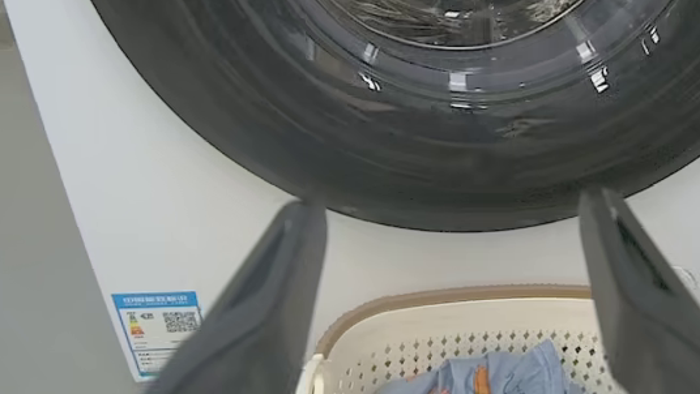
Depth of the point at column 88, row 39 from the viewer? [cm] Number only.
42.0

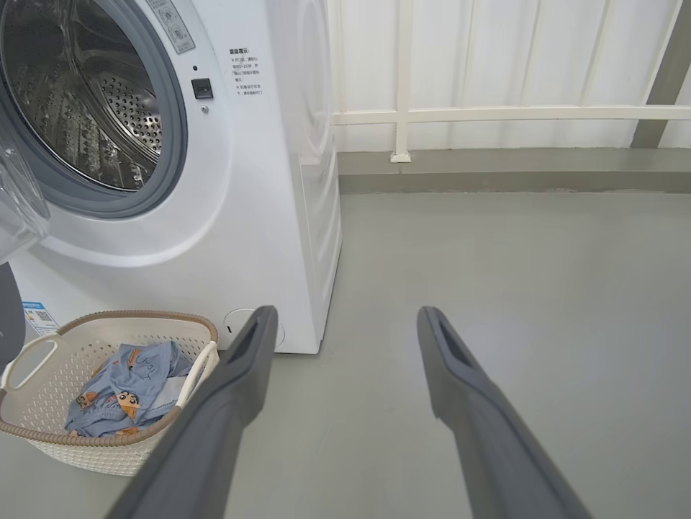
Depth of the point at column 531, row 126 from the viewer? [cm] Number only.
128.0

